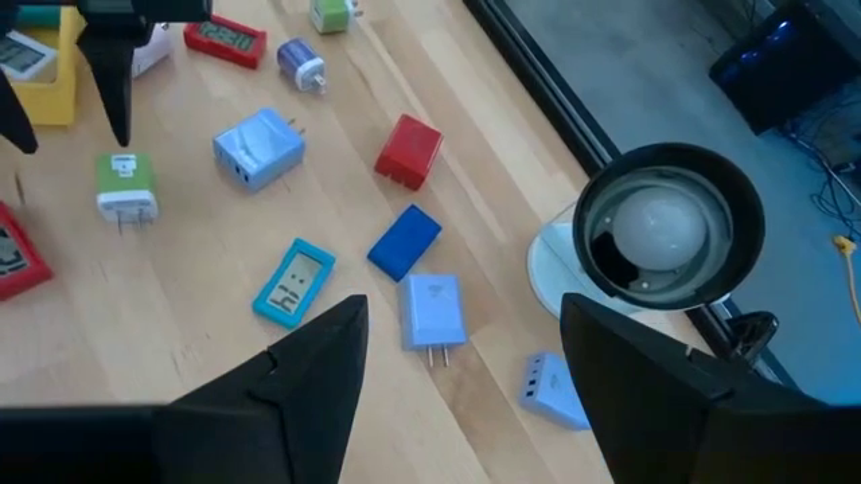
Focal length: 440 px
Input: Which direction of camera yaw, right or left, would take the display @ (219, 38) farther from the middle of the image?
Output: Right.
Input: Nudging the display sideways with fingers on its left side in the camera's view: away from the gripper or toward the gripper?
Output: Toward the gripper.
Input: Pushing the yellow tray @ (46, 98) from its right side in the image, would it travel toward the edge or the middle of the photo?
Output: The edge.
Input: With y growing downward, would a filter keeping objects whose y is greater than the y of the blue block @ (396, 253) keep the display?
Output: No.
